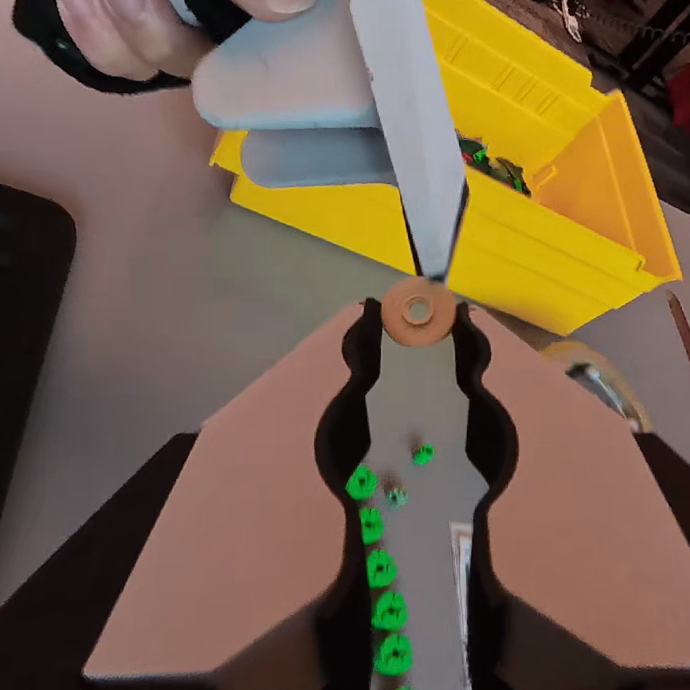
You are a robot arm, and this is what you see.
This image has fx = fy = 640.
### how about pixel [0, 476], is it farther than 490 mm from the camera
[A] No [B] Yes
[A]

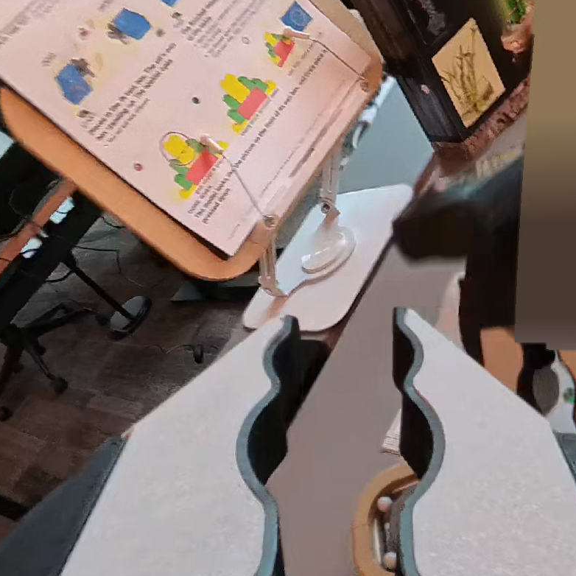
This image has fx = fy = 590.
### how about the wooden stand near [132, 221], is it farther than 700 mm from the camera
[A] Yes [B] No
[B]

